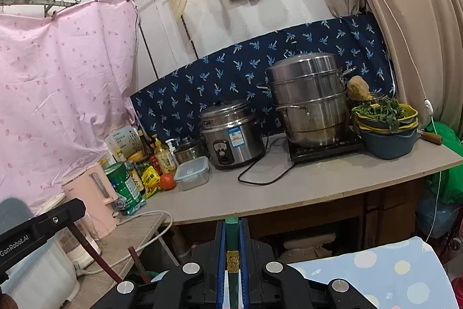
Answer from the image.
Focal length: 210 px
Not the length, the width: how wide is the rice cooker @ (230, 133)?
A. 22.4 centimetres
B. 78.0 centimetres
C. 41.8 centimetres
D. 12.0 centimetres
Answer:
A.
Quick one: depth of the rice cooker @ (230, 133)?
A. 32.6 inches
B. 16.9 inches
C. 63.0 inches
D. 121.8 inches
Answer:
A.
